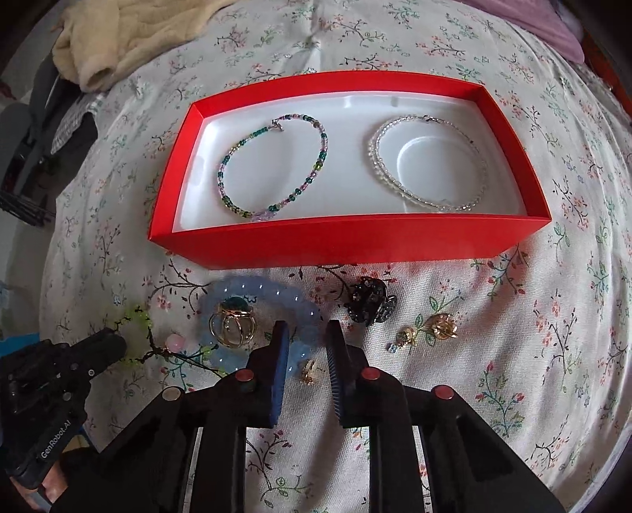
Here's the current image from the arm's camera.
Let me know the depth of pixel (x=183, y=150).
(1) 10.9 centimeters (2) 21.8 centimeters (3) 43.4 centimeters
(1)
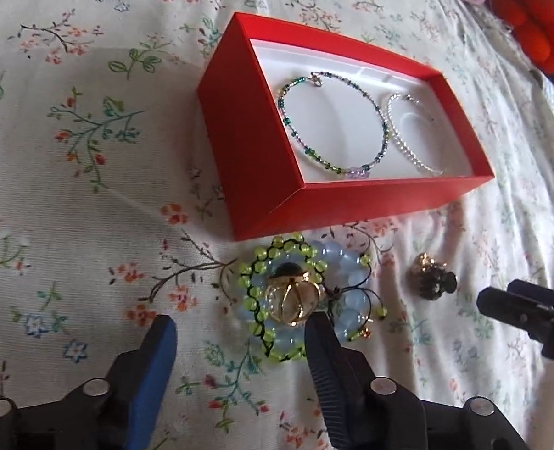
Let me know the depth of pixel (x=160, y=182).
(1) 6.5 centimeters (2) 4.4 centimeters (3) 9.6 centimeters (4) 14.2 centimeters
(4)
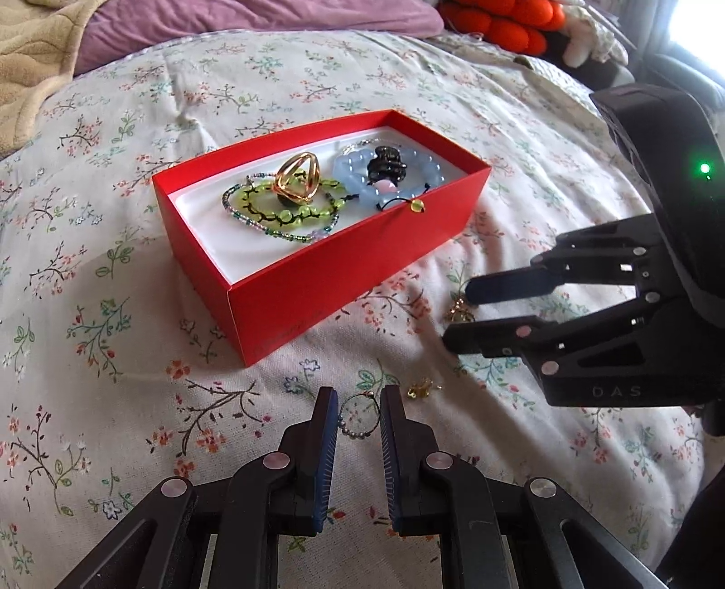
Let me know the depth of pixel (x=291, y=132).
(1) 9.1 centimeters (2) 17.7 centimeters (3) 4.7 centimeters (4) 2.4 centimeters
(2)
